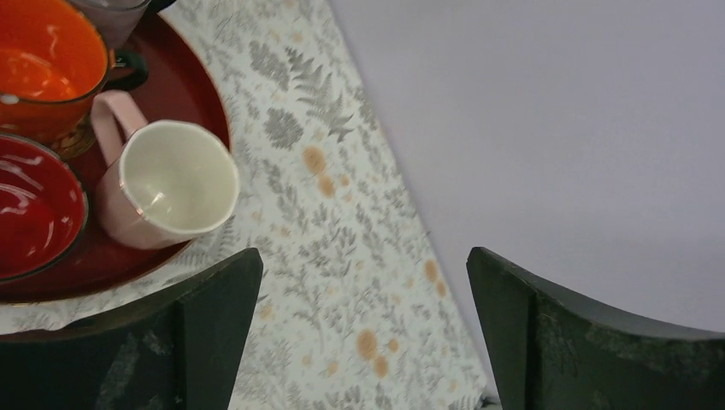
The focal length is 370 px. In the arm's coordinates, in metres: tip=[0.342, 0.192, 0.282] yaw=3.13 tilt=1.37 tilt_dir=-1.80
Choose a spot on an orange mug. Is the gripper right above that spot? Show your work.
Orange mug: at (59, 61)
Where the gripper would land: (148, 314)
Gap right in the image ≈ -0.115 m
Gap up in the image ≈ 0.178 m
Image right, in the arm's axes = (cos(yaw), sin(yaw)) = (cos(3.13), sin(3.13)) = (-1.000, 0.012)
Image up, in the arm's axes = (-sin(yaw), cos(yaw)) = (-0.012, -1.000)
Move = gap right × image right + gap up × image up = -0.115 × (-1.000, 0.012) + 0.178 × (-0.012, -1.000) = (0.113, -0.179) m
Target = tip + move = (0.342, 0.192) + (0.113, -0.179) = (0.455, 0.013) m
Distance to move = √(0.113² + (-0.179)²) = 0.212 m
Lined up (within 0.02 m)? 0.212 ≥ 0.02, so no
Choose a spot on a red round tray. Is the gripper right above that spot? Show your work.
Red round tray: at (177, 96)
Where the gripper would land: (148, 314)
Gap right in the image ≈ -0.021 m (as if seen from straight overhead; perspective puts the point's pixel right of the landing spot)
Gap up in the image ≈ 0.222 m
Image right, in the arm's axes = (cos(yaw), sin(yaw)) = (cos(3.13), sin(3.13)) = (-1.000, 0.012)
Image up, in the arm's axes = (-sin(yaw), cos(yaw)) = (-0.012, -1.000)
Move = gap right × image right + gap up × image up = -0.021 × (-1.000, 0.012) + 0.222 × (-0.012, -1.000) = (0.018, -0.222) m
Target = tip + move = (0.342, 0.192) + (0.018, -0.222) = (0.360, -0.030) m
Distance to move = √(0.018² + (-0.222)²) = 0.223 m
Lined up (within 0.02 m)? 0.223 ≥ 0.02, so no
